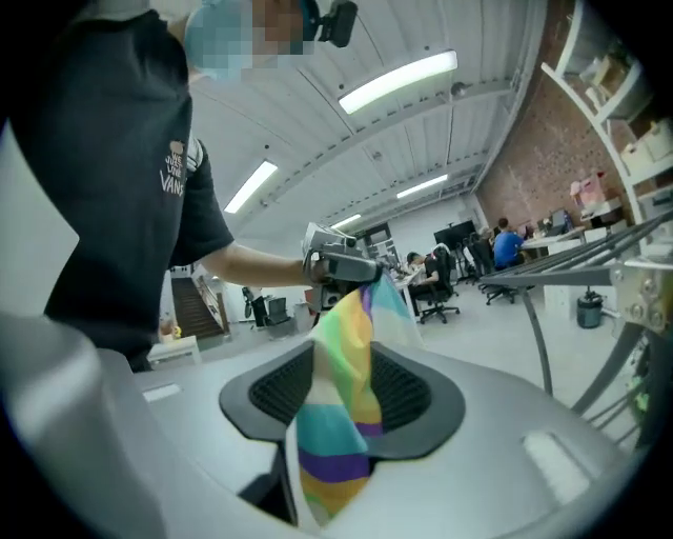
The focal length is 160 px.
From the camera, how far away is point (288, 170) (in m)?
2.271

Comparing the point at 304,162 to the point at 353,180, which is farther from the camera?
the point at 353,180

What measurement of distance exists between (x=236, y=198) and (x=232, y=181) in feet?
1.472

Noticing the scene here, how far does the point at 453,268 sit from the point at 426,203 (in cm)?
275.3

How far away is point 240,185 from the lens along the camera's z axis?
7.291ft

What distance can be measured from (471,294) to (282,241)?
489.3 cm

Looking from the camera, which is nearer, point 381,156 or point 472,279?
point 381,156

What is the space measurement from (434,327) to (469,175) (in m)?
3.884

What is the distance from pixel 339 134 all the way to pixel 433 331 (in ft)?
9.865

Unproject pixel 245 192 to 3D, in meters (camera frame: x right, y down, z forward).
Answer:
(-1.283, -1.013, 1.885)

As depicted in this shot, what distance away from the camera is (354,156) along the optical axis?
7.642ft

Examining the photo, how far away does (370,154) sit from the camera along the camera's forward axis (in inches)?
92.23

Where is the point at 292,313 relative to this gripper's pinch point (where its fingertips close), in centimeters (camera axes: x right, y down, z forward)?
(-128.3, 128.4, 415.0)

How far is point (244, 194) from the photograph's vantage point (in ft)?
6.303

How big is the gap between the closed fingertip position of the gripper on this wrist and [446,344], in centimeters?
199.1

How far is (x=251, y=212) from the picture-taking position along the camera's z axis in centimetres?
307.5

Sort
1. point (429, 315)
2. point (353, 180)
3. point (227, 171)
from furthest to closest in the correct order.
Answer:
point (353, 180)
point (429, 315)
point (227, 171)

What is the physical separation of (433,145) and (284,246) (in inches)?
167.69

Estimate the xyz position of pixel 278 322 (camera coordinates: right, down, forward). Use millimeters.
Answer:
(-1452, 1367, 3537)

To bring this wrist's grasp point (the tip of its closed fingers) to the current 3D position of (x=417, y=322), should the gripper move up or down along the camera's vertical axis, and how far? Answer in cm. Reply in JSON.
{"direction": "down", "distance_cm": 88.7}

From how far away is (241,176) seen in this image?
203.8cm

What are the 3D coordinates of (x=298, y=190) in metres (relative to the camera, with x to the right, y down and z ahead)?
(-0.790, -1.472, 2.862)

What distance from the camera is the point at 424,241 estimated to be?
423.5 centimetres

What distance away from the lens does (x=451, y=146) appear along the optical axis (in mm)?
2279

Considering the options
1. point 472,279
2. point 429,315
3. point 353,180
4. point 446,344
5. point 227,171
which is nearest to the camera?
point 446,344

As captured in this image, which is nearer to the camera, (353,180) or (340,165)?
(340,165)

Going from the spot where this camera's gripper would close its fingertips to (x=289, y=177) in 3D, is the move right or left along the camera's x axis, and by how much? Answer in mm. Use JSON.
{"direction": "left", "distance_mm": 831}
